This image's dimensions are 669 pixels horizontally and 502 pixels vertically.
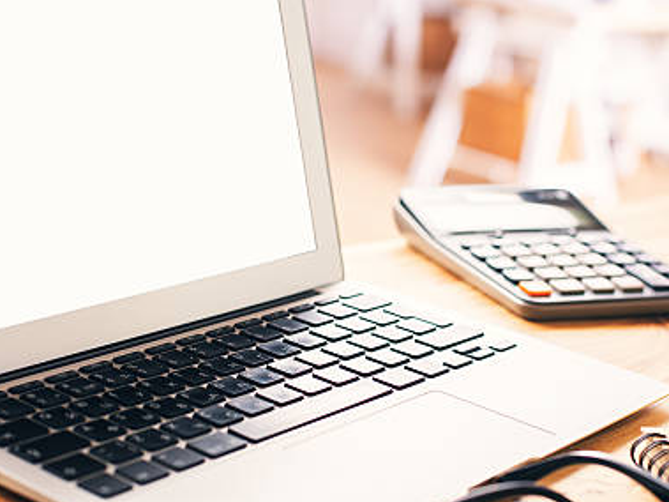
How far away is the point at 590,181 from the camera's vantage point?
12.3 ft

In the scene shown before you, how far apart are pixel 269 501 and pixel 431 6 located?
4853 millimetres

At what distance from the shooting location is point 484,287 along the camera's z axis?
2.90 ft

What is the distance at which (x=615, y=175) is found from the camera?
411 centimetres

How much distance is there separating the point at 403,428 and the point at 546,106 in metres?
3.13

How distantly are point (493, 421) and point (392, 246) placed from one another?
0.41 m

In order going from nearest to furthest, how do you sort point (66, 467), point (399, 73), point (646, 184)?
point (66, 467), point (646, 184), point (399, 73)

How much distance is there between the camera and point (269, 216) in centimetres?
80

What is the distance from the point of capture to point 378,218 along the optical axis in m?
3.44

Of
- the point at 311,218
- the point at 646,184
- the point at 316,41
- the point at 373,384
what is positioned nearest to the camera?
the point at 373,384

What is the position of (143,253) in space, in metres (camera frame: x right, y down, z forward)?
(-0.13, 0.00, 0.72)

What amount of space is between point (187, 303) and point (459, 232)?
0.33m

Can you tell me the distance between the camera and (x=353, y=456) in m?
0.57

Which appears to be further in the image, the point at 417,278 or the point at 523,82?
the point at 523,82

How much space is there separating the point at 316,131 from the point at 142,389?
0.29m

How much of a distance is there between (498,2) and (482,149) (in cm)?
51

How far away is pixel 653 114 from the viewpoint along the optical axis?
4517 millimetres

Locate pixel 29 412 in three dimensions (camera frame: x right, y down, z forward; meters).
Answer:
(-0.17, 0.09, 0.59)

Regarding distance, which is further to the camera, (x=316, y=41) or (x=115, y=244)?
(x=316, y=41)

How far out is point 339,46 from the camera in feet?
19.9

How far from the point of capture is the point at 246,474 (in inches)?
21.4

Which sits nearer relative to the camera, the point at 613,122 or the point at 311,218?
the point at 311,218

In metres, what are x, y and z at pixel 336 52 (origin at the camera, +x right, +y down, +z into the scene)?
(0.01, -1.12, 6.11)
